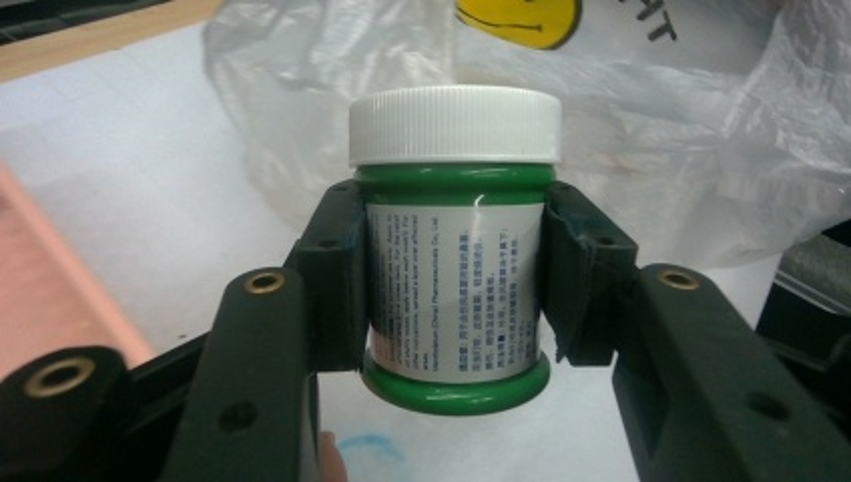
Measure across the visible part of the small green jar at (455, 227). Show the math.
True span ≈ 6.5 cm
Edges: (455, 87), (455, 414)
Span in the image = 414 - 87 = 327 px
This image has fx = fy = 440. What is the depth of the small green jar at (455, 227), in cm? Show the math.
Depth = focal length * true span / span in the image = 440 * 6.5 / 327 = 8.7 cm
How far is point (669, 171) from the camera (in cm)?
32.0
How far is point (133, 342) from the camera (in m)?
0.201
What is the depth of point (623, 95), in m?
0.378
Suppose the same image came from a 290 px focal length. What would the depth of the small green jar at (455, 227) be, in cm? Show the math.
Depth = focal length * true span / span in the image = 290 * 6.5 / 327 = 5.8 cm
